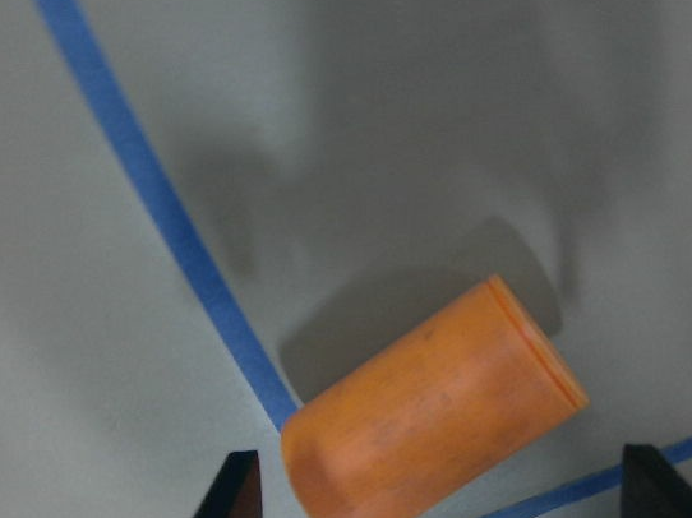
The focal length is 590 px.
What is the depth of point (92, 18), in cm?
15.4
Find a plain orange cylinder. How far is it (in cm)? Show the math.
Position in the image: (476, 383)
Opposite edges: (300, 500), (544, 337)
Size in the image = √((544 - 300)² + (500 - 337)²) = 293 px
Physical size ≈ 8.4 cm
Depth = focal length × physical size / size in the image = 590 × 8.4 / 293 = 16.9 cm
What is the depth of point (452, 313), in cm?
17.2
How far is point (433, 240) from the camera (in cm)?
18.4
